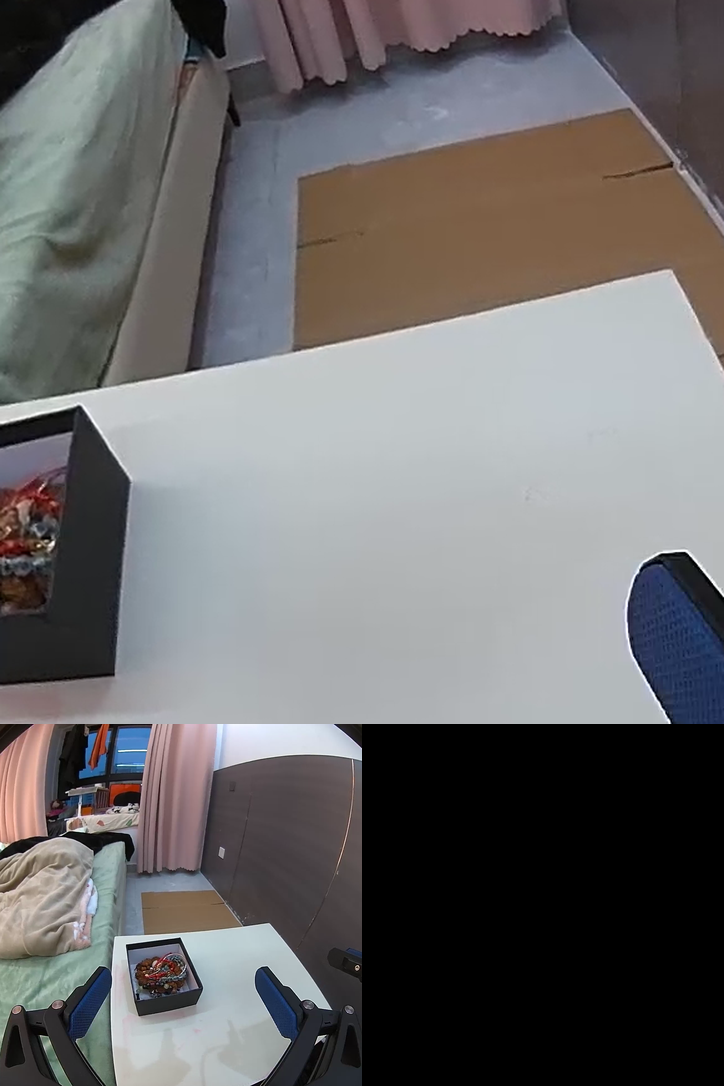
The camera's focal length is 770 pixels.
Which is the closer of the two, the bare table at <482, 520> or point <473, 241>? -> The bare table at <482, 520> is closer.
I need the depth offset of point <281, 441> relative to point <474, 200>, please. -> Roughly -0.906 m.
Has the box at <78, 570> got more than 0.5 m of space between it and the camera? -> no
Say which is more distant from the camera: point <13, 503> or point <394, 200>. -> Point <394, 200> sits farther back.
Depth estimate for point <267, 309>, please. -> Maybe 1.209 m.
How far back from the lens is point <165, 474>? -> Around 0.387 m.
